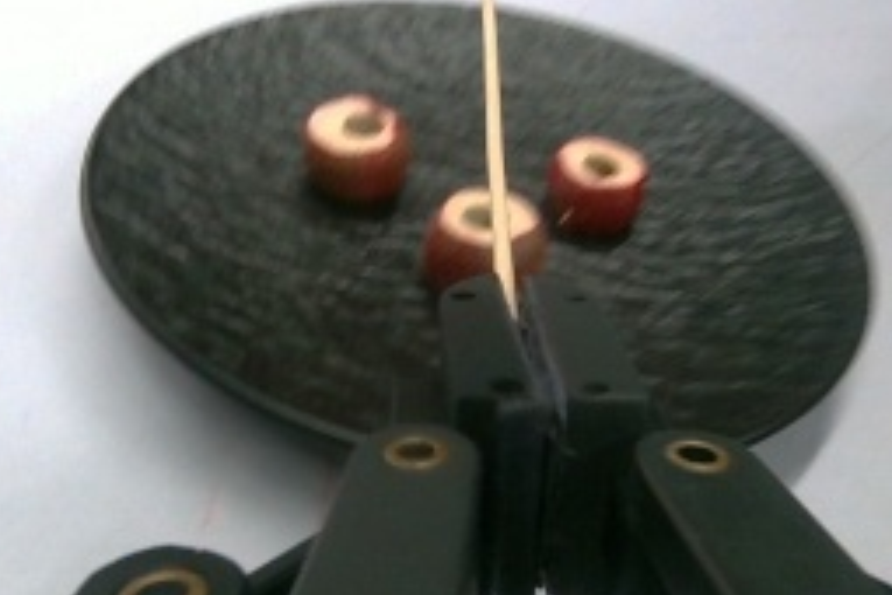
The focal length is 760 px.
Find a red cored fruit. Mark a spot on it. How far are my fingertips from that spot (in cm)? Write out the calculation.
Where the fingertips would meet: at (495, 380), depth: about 10.8 cm
Red cored fruit: at (355, 138), depth: about 20.4 cm
Ahead = object depth - fingertip depth = 20.4 - 10.8 = 9.6 cm
Right of the fingertips: about -3.3 cm
Down from the fingertips: about -6.9 cm
Total distance = sqrt(ahead^2 + right^2 + down^2) = sqrt(9.6^2 + (-3.3)^2 + (-6.9)^2) = 12.3 cm
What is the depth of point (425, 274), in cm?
19.2
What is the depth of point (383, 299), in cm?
18.6
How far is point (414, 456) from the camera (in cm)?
8.4
